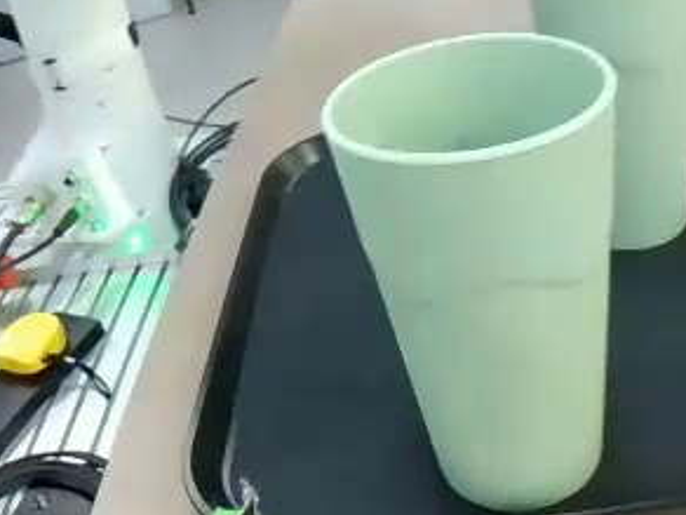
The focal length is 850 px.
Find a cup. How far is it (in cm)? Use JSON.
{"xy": [525, 243], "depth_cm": 23.2}
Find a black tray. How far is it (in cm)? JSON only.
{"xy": [311, 419], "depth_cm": 37.2}
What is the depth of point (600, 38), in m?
0.36
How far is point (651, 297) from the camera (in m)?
0.41
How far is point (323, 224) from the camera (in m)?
0.50
